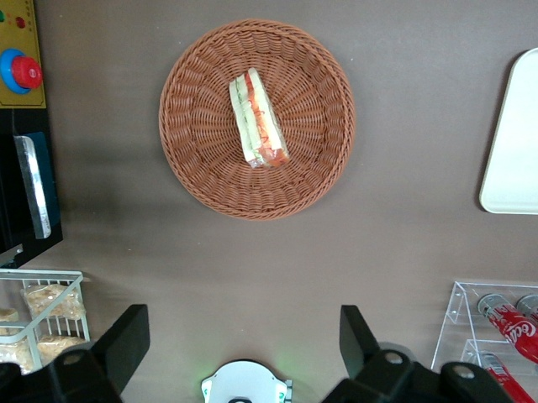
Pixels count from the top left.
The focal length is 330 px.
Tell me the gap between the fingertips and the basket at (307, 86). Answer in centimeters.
42.1 centimeters

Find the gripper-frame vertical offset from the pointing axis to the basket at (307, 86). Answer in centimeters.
up 17.9 centimeters

